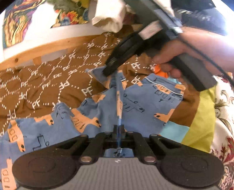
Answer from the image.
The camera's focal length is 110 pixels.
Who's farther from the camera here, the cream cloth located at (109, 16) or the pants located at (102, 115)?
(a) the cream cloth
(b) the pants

(a) the cream cloth

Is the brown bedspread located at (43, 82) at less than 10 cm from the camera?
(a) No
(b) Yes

(a) No

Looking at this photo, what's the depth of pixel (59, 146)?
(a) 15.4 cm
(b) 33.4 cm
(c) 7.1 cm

(c) 7.1 cm

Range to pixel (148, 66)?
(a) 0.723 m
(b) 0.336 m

(b) 0.336 m

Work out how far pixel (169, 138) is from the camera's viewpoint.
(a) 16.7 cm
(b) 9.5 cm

(a) 16.7 cm

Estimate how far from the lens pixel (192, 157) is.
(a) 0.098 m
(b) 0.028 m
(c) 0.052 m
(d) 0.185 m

(c) 0.052 m

